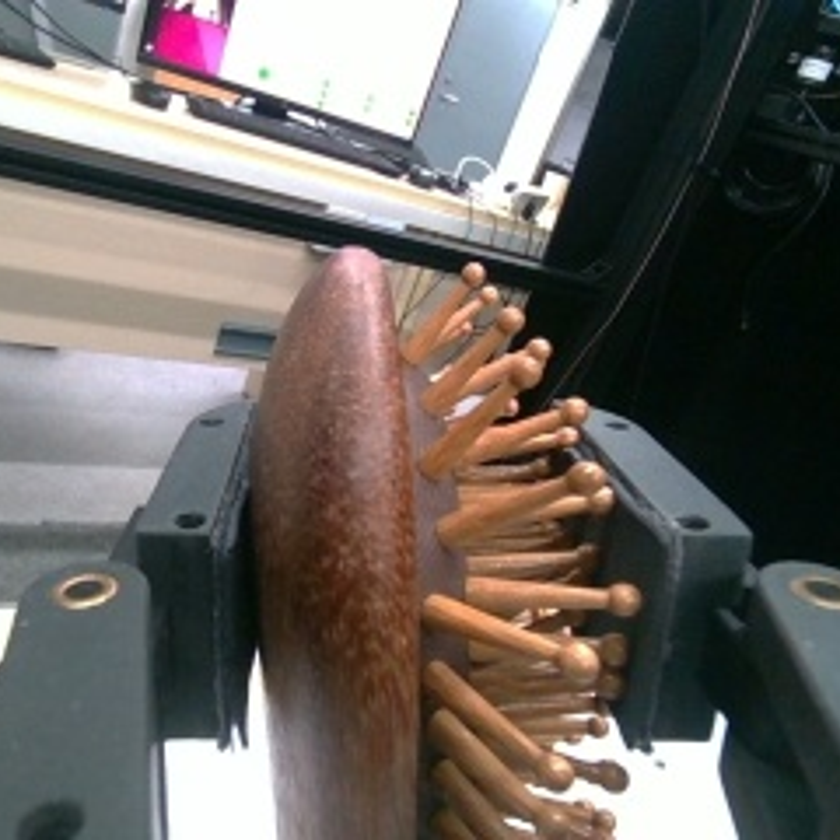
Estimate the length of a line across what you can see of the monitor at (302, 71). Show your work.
Real span ≈ 57.0 cm
Endpoints: (173, 71), (435, 71)
Span in the image = 435 - 173 = 262 px
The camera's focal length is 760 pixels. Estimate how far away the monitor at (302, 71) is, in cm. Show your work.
Distance from the camera = focal length × real span / span in the image = 760 × 57.0 / 262 = 165.3 cm
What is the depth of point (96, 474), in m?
1.582
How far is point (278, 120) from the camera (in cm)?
158.5
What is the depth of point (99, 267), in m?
1.283
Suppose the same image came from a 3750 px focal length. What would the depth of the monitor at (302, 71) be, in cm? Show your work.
Distance from the camera = focal length × real span / span in the image = 3750 × 57.0 / 262 = 815.8 cm
